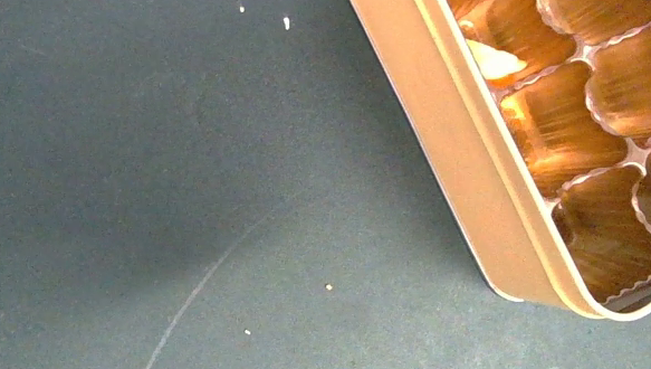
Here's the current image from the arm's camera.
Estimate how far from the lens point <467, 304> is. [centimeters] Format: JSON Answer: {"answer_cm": 22.1}
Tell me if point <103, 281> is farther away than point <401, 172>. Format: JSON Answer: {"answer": false}
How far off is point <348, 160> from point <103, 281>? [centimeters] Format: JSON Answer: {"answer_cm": 11.1}
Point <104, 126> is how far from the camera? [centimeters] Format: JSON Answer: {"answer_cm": 18.8}
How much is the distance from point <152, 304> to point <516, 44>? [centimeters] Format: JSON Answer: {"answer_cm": 18.6}
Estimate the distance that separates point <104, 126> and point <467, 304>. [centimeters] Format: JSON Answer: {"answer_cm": 17.2}
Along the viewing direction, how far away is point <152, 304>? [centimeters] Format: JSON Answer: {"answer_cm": 18.7}
